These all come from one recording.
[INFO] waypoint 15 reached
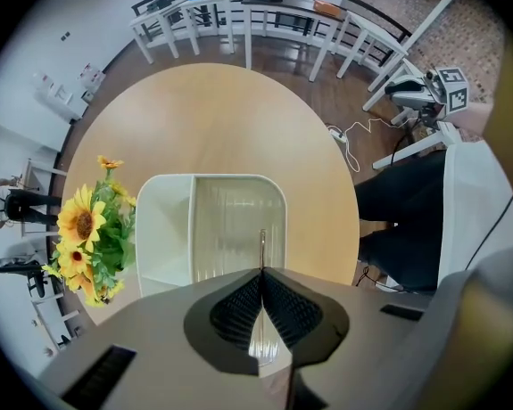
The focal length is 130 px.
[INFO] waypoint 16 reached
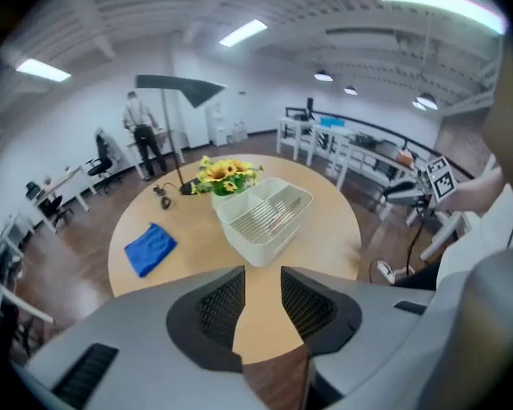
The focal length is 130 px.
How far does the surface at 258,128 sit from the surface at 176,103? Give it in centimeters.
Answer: They're about 246.6 cm apart.
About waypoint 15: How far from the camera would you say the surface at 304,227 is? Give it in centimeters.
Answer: Its depth is about 22.1 cm.
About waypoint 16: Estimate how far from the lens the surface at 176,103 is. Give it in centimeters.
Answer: Approximately 244.5 cm.
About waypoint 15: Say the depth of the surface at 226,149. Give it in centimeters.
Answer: That's 25.2 cm.
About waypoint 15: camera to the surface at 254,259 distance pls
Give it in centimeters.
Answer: It's roughly 21.7 cm from the lens.
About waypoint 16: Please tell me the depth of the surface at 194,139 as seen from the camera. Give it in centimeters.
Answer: Approximately 307.8 cm.
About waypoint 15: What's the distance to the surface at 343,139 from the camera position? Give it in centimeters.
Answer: 99.3 cm from the camera.
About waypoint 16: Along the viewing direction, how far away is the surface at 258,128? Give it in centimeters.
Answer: About 391.9 cm from the camera.
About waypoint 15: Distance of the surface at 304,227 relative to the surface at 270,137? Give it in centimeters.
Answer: Estimated: 19.2 cm.
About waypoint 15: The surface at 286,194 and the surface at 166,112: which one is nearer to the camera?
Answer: the surface at 286,194
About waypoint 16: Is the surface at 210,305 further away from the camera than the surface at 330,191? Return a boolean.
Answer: False
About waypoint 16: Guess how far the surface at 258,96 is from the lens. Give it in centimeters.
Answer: 341.4 cm from the camera.
